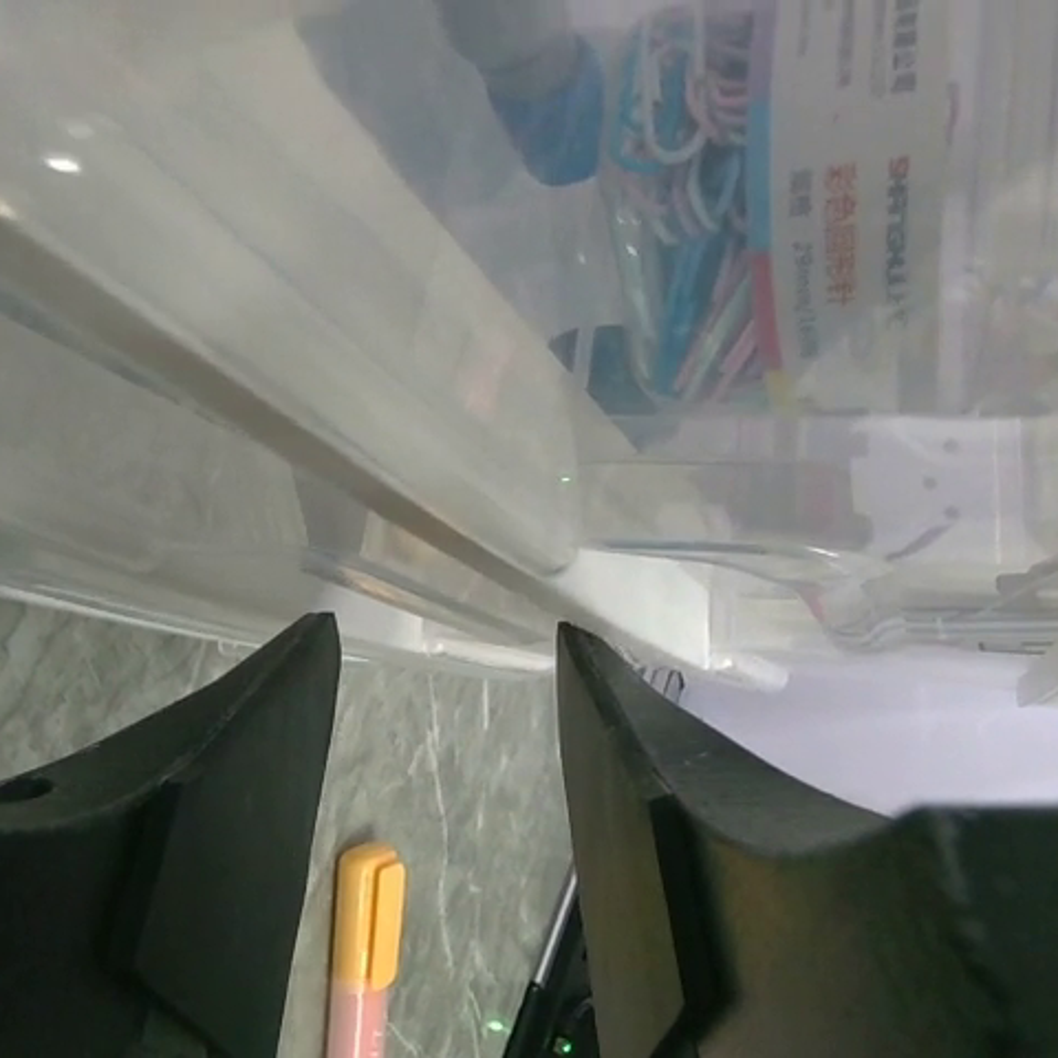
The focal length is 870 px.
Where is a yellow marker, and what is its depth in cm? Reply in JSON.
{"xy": [366, 871], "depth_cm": 29.0}
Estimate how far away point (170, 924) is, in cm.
7.4
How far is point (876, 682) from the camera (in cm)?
59.7
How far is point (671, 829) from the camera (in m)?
0.066
